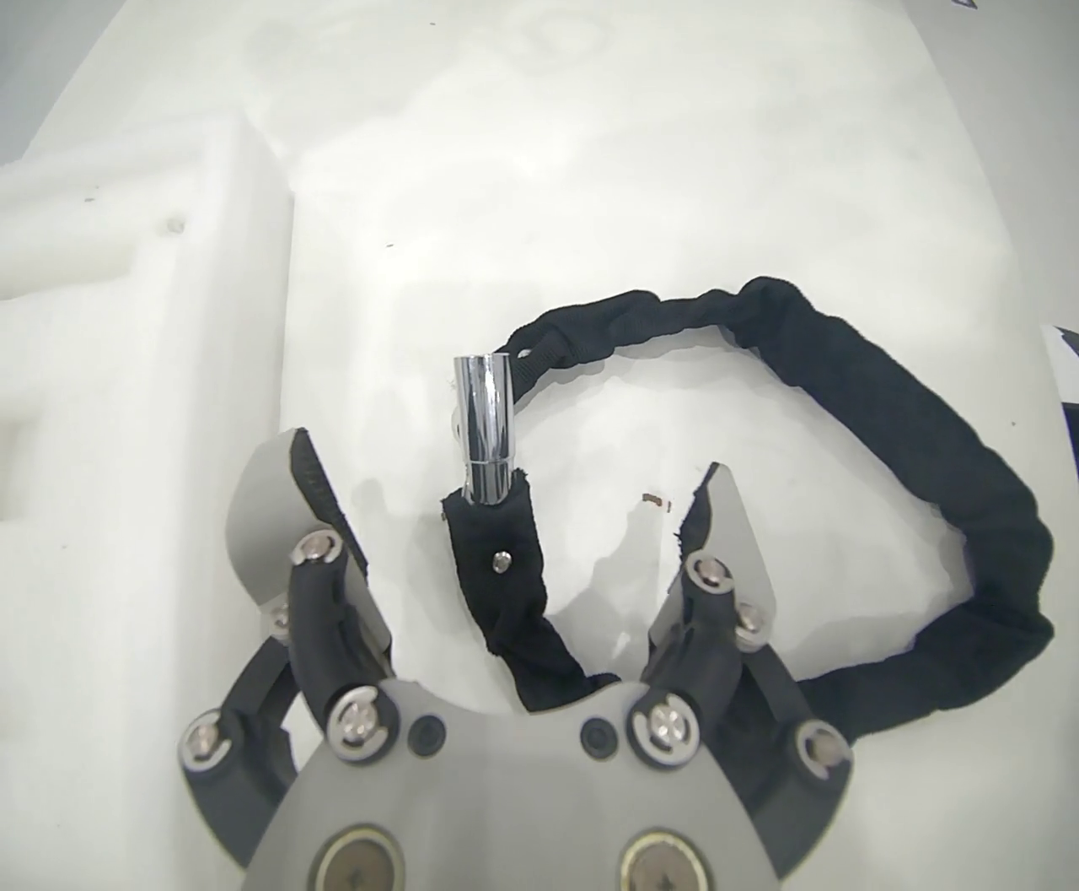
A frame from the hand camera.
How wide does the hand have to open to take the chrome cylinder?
about 1.8 cm
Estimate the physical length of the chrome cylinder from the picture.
about 4.7 cm
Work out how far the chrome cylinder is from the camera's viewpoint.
about 12.6 cm
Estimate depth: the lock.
about 14.0 cm
